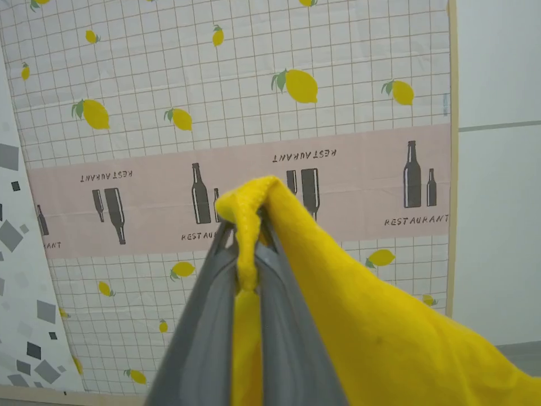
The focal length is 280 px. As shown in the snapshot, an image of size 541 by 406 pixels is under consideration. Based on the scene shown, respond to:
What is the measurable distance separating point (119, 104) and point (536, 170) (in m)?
1.301

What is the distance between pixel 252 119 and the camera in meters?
0.739

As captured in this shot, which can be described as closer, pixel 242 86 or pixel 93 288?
pixel 242 86

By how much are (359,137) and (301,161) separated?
0.534 feet

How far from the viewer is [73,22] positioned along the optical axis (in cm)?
66.4

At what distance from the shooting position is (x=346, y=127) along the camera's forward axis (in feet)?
2.457

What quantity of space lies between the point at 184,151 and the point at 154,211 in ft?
0.666

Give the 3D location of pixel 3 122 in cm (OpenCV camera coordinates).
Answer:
(-81.6, -24.6, 71.7)

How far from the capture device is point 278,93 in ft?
2.381

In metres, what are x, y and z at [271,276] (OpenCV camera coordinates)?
(0.000, 0.019, 0.074)

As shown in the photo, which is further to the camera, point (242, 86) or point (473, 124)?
point (473, 124)

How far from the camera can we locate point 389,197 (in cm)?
79.3

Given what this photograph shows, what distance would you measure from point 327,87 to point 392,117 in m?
0.187

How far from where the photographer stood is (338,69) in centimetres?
71.6

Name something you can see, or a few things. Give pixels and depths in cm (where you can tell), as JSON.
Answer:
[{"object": "panel", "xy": [225, 113], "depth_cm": 73.4}, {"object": "garment", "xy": [383, 327]}]

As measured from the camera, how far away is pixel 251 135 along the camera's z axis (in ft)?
2.453

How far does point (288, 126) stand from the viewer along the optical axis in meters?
0.744
